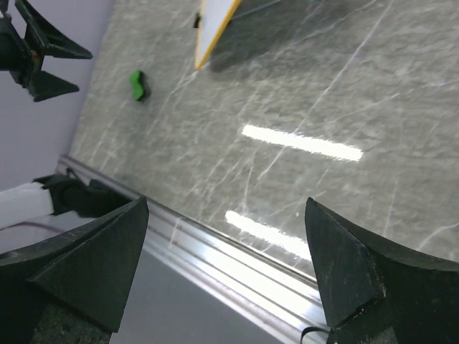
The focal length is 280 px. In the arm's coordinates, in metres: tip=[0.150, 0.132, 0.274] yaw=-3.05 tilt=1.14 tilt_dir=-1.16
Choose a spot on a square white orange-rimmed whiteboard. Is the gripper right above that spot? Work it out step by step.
Square white orange-rimmed whiteboard: pixel (216, 12)
Spot straight below the gripper: (347, 213)
Gap right in the image: about -0.148 m
Gap up in the image: about 0.298 m
Image right, in the arm's axes = (cos(yaw), sin(yaw)) = (cos(-3.05), sin(-3.05)) = (-0.996, -0.091)
Image up, in the arm's axes = (-sin(yaw), cos(yaw)) = (0.091, -0.996)
Move = gap right * image right + gap up * image up = -0.148 * (-0.996, -0.091) + 0.298 * (0.091, -0.996) = (0.175, -0.283) m
Target = tip + move = (0.150, 0.132) + (0.175, -0.283) = (0.325, -0.151) m
Length of the move = sqrt(0.175^2 + (-0.283)^2) = 0.333 m
Lined up (within 0.02 m)? 0.333 >= 0.02, so no
